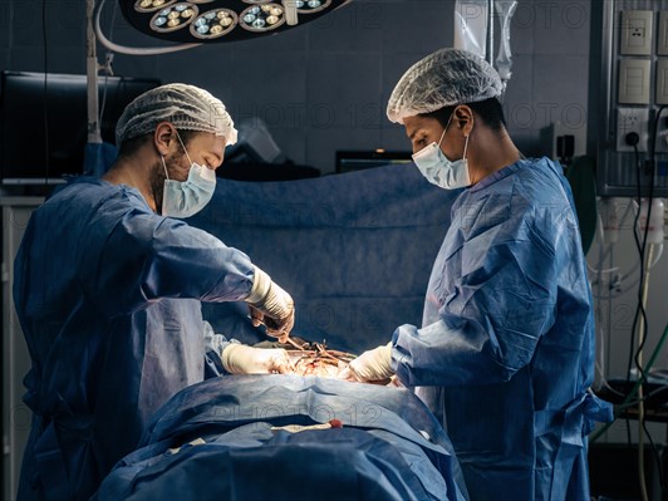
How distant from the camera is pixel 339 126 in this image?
4.88 meters

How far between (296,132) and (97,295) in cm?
296

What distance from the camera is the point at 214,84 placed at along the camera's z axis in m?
4.80

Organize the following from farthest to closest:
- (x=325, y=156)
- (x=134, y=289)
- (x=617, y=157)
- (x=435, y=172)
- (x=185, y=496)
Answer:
(x=325, y=156) → (x=617, y=157) → (x=435, y=172) → (x=134, y=289) → (x=185, y=496)

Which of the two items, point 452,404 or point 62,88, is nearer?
point 452,404

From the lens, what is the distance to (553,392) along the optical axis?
2173 millimetres

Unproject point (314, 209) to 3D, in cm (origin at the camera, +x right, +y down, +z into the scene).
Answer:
(-7, -14, 292)

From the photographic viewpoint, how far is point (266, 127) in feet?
15.2

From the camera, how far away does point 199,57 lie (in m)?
4.78

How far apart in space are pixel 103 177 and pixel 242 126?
5.98 feet

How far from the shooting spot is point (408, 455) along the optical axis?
160cm

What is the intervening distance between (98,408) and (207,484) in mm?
843

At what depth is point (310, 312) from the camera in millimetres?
2910

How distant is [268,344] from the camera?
111 inches

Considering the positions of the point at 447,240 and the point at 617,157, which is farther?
the point at 617,157

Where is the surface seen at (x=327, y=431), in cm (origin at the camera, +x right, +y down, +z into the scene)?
(-1, 34, 162)

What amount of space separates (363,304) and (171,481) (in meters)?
1.56

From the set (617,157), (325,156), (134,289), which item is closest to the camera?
(134,289)

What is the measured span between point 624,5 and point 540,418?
1.59 m

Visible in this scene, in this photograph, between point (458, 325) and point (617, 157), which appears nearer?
point (458, 325)

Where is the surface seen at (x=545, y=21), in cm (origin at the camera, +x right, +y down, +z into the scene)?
(118, -128, 486)

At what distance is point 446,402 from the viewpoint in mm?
2270

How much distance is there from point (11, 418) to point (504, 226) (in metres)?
2.68
